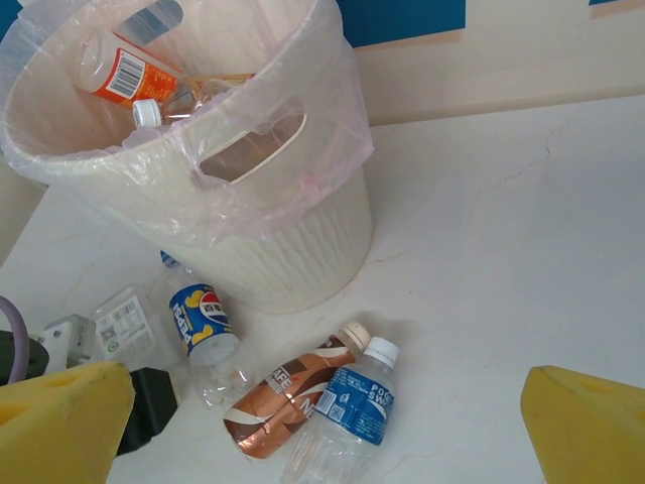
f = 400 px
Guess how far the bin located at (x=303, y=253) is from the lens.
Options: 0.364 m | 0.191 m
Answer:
0.364 m
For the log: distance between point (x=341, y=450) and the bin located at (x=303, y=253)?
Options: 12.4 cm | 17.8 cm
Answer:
17.8 cm
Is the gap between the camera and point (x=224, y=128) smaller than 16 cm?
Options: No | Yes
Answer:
No
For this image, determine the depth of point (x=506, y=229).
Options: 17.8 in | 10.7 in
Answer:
17.8 in
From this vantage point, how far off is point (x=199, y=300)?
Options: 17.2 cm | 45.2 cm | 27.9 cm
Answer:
45.2 cm
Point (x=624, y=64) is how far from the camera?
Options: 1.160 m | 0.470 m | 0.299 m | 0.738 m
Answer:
0.470 m
